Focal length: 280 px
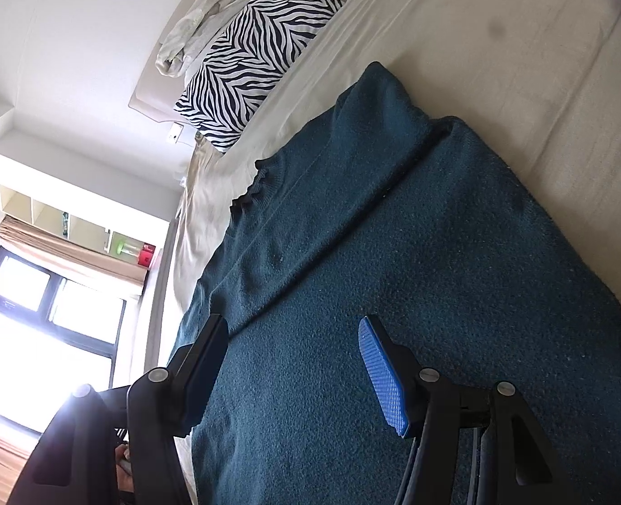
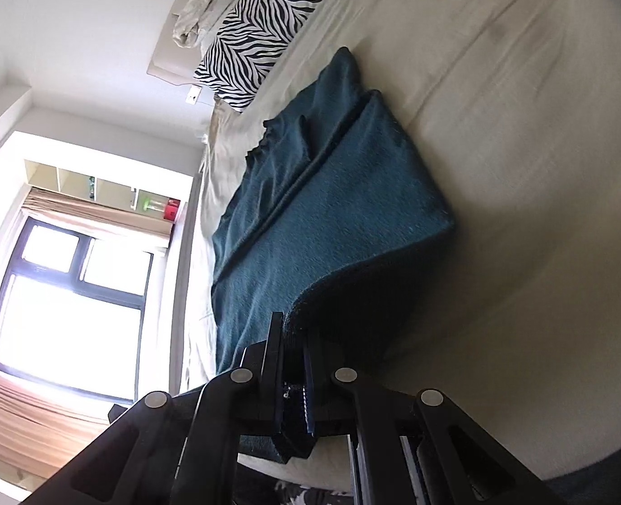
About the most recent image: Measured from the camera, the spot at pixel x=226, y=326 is fifty centimetres away.
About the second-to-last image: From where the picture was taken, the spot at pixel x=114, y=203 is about one hundred seventy-six centimetres away.
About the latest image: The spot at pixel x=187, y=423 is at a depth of six centimetres.
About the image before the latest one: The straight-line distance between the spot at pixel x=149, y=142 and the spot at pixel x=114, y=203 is fifty-six centimetres.
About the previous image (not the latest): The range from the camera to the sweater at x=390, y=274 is nineteen centimetres.
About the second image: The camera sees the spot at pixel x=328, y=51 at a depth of forty-three centimetres.
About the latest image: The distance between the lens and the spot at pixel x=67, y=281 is one hundred ninety-one centimetres.
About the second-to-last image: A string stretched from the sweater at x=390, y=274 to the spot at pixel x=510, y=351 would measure ten centimetres.
